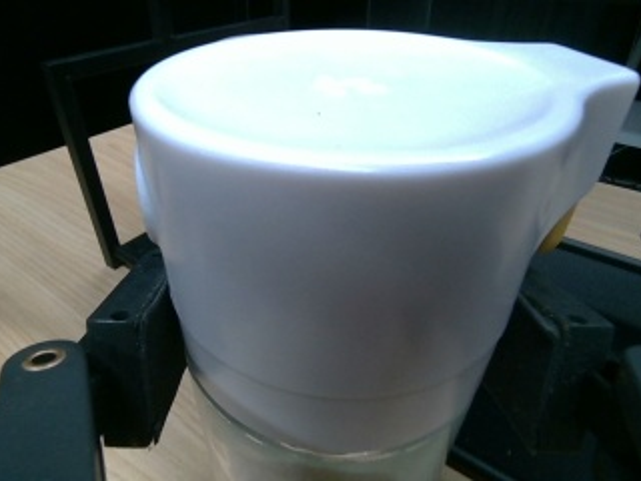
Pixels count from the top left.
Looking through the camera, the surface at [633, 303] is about 27 cm away.
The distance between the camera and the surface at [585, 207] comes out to 39 cm.
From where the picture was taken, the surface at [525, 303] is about 7 cm away.
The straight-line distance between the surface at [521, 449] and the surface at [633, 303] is 14 cm.
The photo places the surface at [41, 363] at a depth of 6 cm.
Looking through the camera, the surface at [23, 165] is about 42 cm away.
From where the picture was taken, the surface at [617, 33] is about 158 cm away.
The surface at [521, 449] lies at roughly 19 cm from the camera.
